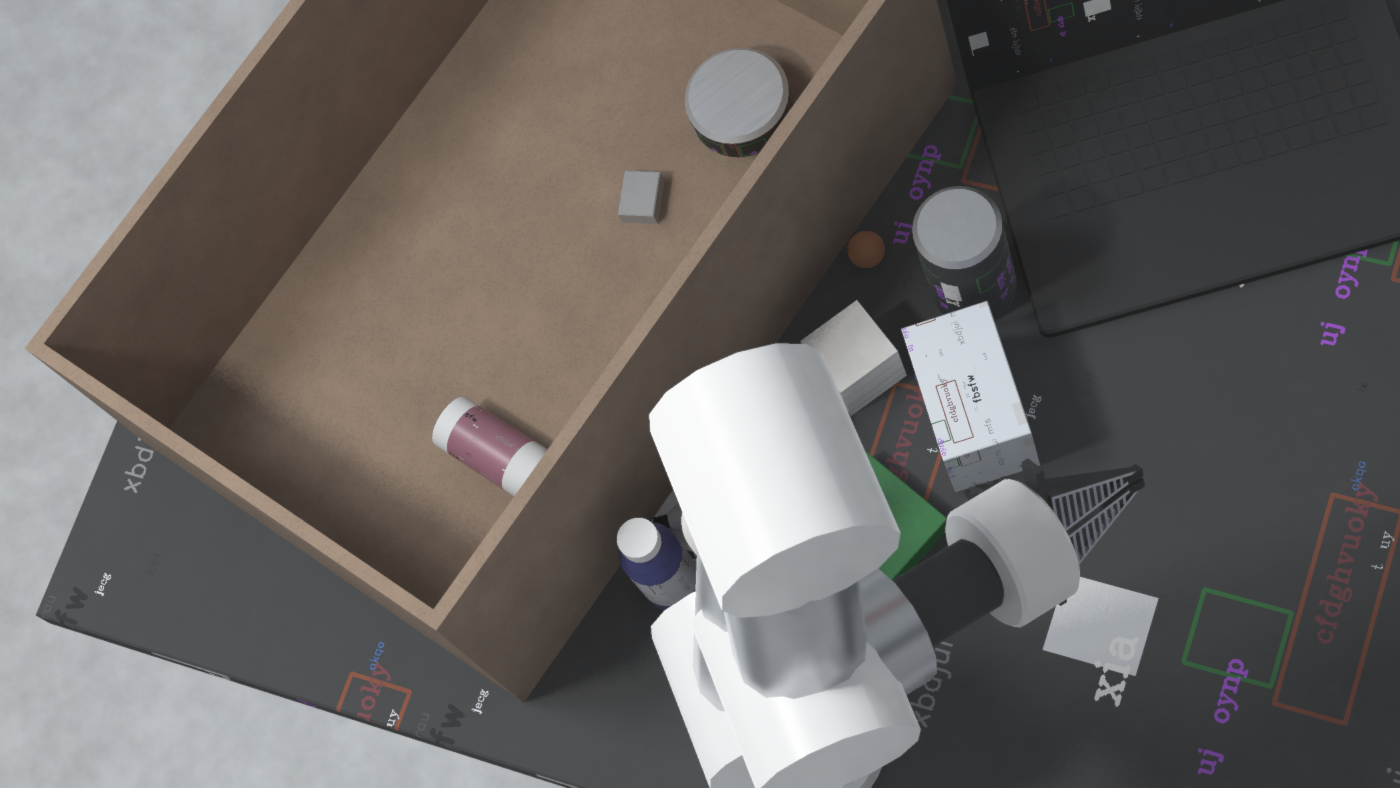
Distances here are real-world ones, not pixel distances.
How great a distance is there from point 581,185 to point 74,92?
136.6 centimetres

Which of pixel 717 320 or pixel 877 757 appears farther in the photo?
pixel 717 320

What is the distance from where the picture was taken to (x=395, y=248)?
81.84 inches

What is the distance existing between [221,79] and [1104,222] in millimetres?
1554

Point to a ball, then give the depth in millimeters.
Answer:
[866, 249], 1964 millimeters

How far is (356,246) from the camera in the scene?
6.847ft

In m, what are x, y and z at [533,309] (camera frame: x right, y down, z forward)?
(-0.134, -0.068, 2.034)

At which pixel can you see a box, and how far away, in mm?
[970,396], 1853 mm

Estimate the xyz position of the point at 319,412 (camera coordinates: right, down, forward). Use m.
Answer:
(-0.307, 0.015, 2.042)

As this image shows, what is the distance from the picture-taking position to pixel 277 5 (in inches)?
125.89

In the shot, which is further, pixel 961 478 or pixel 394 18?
pixel 394 18

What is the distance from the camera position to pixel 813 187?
1.88 metres

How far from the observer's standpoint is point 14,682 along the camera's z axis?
2.95m

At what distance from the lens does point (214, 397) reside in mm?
2067

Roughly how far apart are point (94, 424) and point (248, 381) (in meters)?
1.05

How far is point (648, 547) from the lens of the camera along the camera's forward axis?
1819mm

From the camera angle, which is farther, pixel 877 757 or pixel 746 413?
pixel 877 757

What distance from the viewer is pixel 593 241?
6.703 ft

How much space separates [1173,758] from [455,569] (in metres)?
0.57
